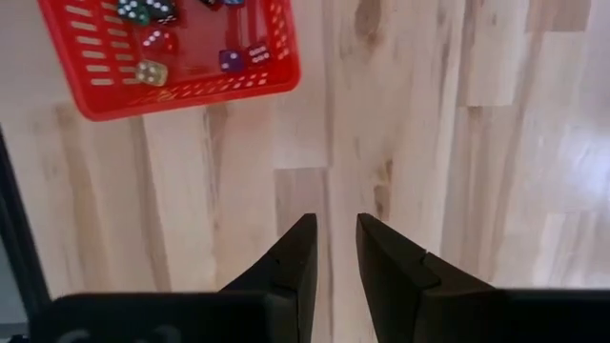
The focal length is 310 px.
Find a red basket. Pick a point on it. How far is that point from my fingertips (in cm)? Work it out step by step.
Where the fingertips would meet: pixel (341, 224), depth ≈ 10.9 cm
Red basket: pixel (96, 39), depth ≈ 16.6 cm
Ahead = object depth − fingertip depth = 16.6 − 10.9 = 5.7 cm
Right of the fingertips ≈ -12.7 cm
Down from the fingertips ≈ -9.0 cm
Straight-line distance = √(ahead² + right² + down²) = √(5.7² + (-12.7)² + (-9.0)²) = 16.6 cm
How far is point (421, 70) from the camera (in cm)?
21.6
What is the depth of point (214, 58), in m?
0.202
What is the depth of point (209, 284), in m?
0.252
